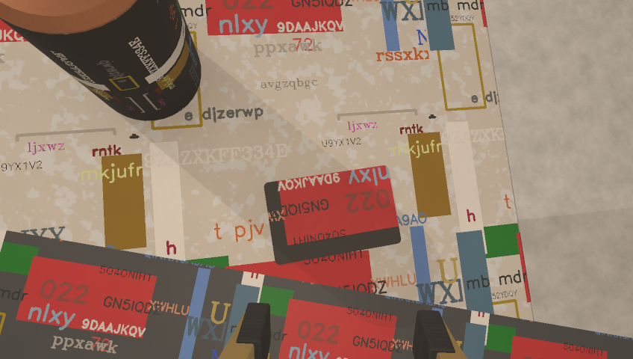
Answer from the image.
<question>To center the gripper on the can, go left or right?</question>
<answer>Left</answer>
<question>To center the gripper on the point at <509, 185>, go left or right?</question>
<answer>Right</answer>
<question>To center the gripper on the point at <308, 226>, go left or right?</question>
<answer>Left</answer>
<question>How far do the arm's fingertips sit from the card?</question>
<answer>94 mm</answer>
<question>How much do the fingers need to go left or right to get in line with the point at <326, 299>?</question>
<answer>Left: 7 mm</answer>
